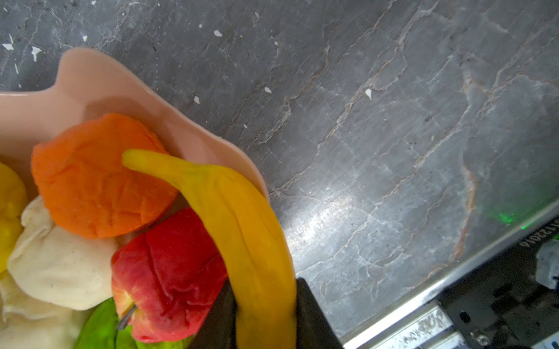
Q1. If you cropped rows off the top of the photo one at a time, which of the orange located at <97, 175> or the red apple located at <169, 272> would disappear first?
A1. the orange

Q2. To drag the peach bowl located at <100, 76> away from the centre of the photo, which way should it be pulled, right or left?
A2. left

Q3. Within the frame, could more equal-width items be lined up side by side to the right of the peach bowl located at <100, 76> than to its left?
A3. yes

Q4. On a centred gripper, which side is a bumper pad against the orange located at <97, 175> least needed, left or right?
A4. right

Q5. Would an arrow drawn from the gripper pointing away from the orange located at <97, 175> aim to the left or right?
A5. right

